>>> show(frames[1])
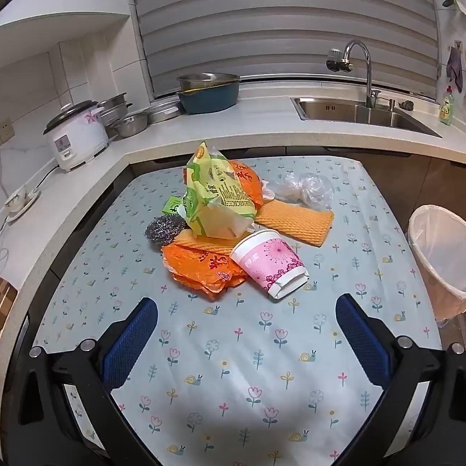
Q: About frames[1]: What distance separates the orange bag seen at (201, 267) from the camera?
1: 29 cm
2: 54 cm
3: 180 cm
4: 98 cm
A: 1
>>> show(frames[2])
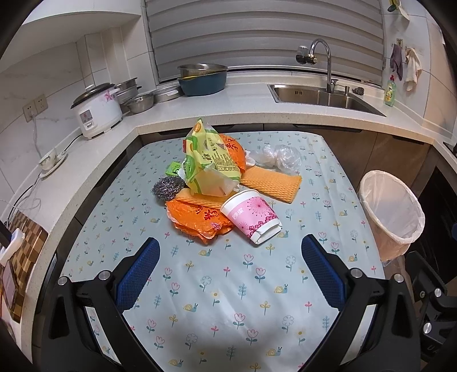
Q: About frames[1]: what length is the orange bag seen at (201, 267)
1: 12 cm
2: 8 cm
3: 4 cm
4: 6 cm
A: 1
